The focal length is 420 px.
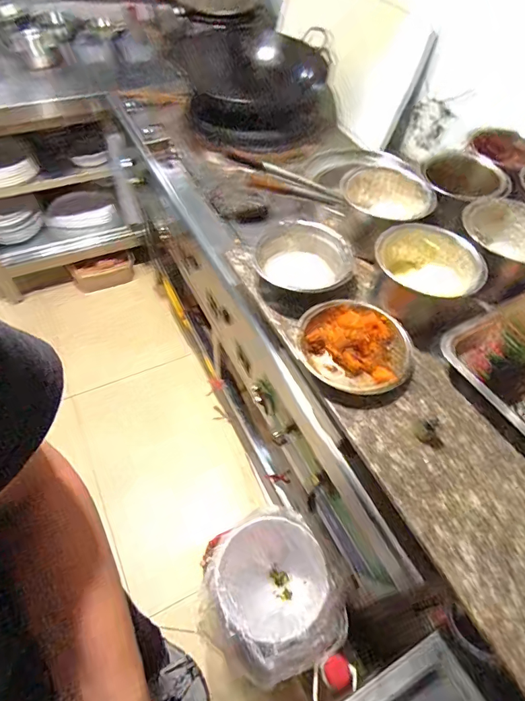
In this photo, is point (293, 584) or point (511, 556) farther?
point (293, 584)

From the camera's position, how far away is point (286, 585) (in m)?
1.121

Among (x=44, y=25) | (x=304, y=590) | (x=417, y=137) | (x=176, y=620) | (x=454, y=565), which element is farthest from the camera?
(x=44, y=25)

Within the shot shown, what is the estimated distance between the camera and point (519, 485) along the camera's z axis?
0.555 metres

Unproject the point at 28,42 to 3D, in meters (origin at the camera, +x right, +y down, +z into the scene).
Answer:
(-0.930, -1.216, 1.666)

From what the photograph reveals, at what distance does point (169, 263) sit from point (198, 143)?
2.834 feet

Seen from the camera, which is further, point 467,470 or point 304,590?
point 304,590

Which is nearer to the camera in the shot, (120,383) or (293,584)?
(293,584)

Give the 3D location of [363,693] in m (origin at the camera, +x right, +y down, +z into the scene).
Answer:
(0.128, 0.437, 0.533)

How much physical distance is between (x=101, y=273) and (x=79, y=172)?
0.493 meters

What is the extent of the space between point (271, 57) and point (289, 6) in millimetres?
276

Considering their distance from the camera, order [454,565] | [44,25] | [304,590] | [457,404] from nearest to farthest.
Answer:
[454,565], [457,404], [304,590], [44,25]

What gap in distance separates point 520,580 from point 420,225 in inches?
20.84

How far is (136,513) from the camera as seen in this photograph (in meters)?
1.904

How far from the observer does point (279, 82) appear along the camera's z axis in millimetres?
1333

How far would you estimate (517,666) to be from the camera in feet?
1.418

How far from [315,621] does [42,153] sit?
1843 mm

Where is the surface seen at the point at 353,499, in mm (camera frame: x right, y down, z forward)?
(215, 358, 1005)

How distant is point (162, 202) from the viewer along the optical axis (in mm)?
2067

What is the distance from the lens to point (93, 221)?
2.093 meters

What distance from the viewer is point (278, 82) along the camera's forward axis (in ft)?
4.394

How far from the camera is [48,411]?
28.9 cm

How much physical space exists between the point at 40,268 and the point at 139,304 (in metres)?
0.489
